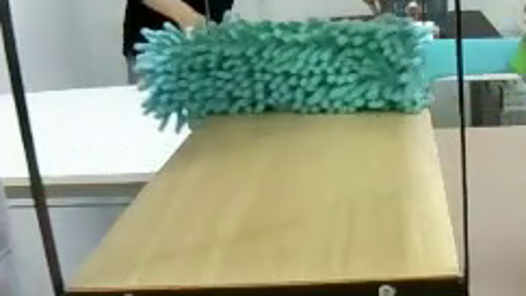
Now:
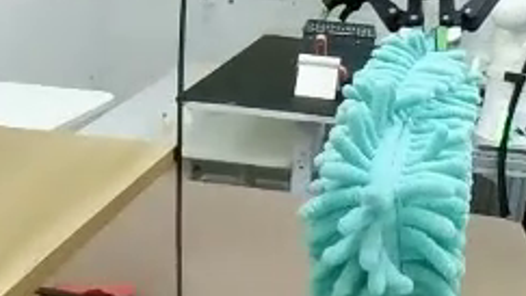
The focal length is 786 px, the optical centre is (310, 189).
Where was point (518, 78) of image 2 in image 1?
out of view
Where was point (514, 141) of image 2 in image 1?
out of view
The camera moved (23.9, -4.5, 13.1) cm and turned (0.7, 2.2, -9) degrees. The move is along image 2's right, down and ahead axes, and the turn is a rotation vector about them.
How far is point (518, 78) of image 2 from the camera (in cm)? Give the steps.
Match in image 1: out of view, so can't triangulate
Estimated depth ≈ 180.0 cm
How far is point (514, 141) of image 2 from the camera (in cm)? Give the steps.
Match in image 1: out of view, so can't triangulate
Estimated depth ≈ 191.6 cm
